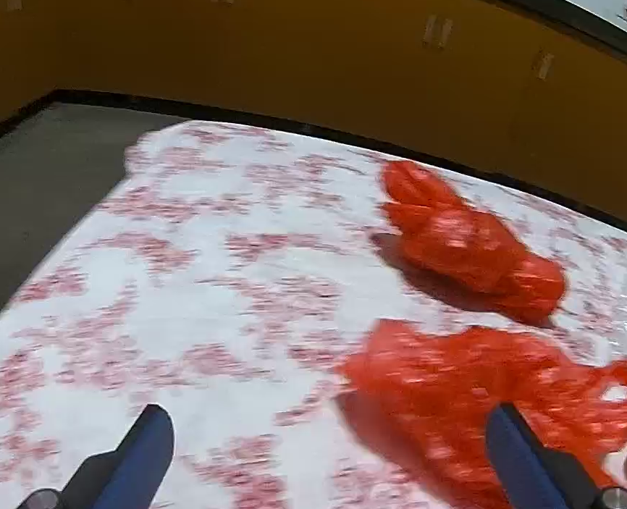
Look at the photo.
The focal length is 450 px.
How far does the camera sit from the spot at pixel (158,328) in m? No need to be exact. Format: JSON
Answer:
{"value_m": 0.2}
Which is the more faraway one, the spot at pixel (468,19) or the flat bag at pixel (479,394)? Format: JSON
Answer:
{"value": "spot at pixel (468,19)"}
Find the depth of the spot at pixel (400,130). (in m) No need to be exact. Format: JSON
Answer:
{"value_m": 1.6}
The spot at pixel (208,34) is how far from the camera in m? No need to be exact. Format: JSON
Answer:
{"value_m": 1.5}
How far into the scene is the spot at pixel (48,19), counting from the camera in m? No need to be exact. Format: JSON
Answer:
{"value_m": 1.4}
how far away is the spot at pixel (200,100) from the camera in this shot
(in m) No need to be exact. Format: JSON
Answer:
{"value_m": 1.6}
